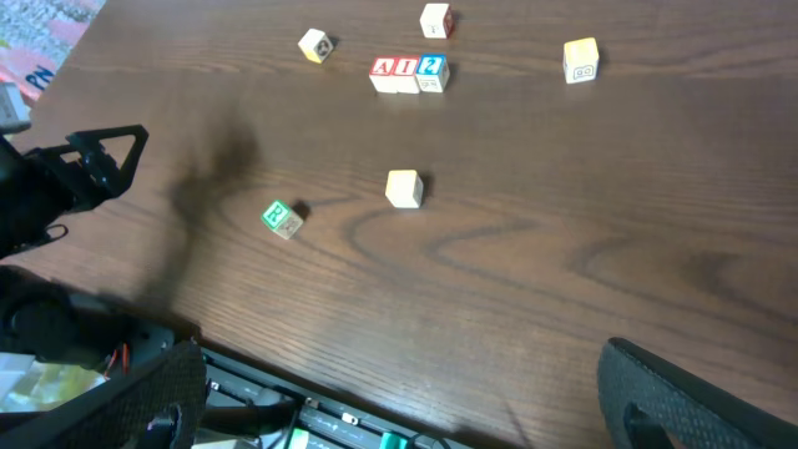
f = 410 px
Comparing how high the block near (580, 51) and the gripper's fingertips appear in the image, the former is higher.
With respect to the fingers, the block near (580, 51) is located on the right.
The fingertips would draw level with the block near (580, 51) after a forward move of 380 millimetres.
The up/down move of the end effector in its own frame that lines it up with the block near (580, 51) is 59 millimetres up.
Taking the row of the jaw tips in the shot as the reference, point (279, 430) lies below it.
